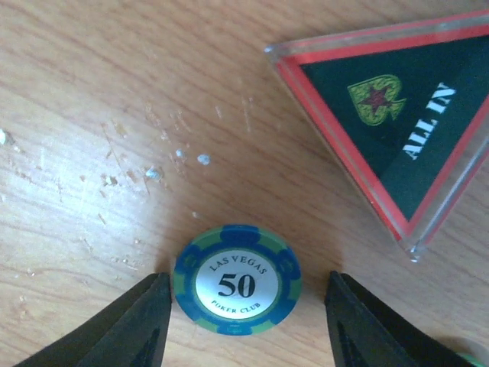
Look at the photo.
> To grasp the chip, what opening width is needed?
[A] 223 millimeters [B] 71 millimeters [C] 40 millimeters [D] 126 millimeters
C
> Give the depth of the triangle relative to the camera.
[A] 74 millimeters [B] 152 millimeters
A
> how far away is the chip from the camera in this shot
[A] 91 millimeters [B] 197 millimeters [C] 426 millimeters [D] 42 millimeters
A
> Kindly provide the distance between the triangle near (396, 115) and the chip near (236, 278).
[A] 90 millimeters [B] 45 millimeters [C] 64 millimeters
C
